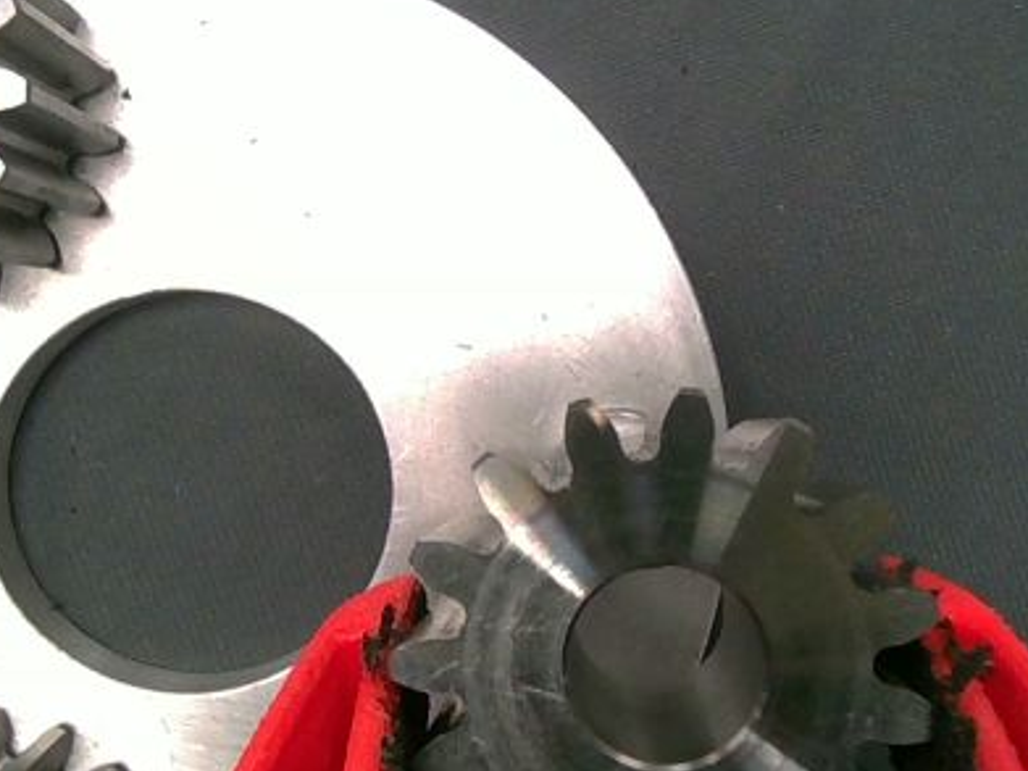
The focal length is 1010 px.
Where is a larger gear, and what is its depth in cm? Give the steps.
Pixel: (677, 761)
Endpoints: (411, 639), (905, 690)
Span in the image = √((905 - 411)² + (690 - 639)²) = 497 px
Real span ≈ 3.9 cm
Distance from the camera = focal length × real span / span in the image = 1010 × 3.9 / 497 = 7.9 cm
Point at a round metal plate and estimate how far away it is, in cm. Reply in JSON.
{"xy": [345, 159], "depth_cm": 12.6}
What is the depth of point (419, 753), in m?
0.079
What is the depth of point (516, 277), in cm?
12.8
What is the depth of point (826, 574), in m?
0.076
